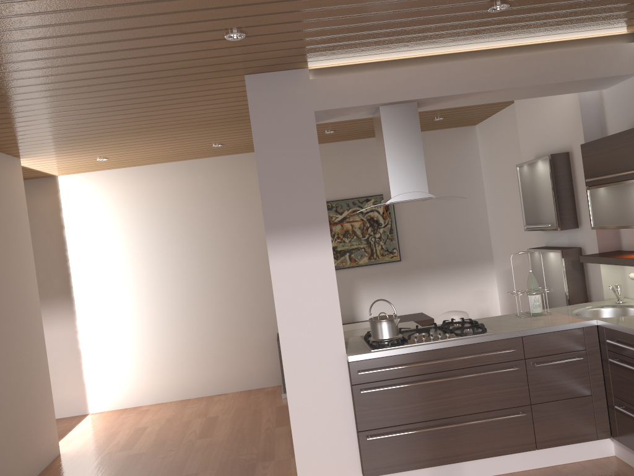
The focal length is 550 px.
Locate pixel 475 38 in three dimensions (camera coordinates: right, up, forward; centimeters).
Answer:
(94, 119, 326)

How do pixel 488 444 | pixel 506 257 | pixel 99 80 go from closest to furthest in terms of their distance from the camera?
pixel 99 80 < pixel 488 444 < pixel 506 257

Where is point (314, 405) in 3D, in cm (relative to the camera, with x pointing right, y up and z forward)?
(-2, -104, 342)

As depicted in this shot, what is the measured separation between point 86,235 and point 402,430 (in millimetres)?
4384

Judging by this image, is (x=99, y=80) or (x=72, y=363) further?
(x=72, y=363)

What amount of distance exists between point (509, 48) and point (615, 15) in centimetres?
60

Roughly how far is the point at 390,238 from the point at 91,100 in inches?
150

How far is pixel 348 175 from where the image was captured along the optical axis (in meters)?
6.39

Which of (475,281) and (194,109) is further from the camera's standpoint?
(475,281)

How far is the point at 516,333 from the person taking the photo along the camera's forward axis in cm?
342

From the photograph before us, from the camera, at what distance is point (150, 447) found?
485 centimetres

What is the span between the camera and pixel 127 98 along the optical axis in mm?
3551

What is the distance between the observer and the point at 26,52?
8.55 feet

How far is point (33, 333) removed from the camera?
479 centimetres

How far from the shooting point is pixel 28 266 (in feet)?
15.9

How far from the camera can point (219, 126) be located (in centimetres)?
475

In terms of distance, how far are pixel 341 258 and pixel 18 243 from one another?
3.30m

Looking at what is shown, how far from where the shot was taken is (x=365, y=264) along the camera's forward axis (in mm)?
6385

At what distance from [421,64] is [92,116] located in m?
2.30

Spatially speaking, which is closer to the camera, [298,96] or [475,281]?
[298,96]

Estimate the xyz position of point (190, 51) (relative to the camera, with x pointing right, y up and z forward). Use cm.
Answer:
(-66, 97, 286)

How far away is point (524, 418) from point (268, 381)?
3484 mm

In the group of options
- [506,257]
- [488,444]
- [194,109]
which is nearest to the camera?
[488,444]
